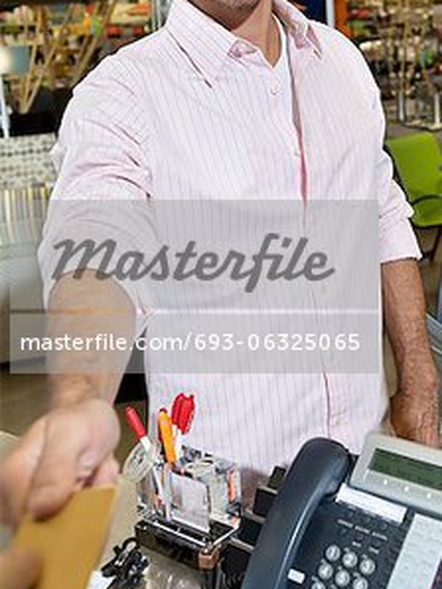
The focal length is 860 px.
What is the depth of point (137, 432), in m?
1.161
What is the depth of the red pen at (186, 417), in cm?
113.4
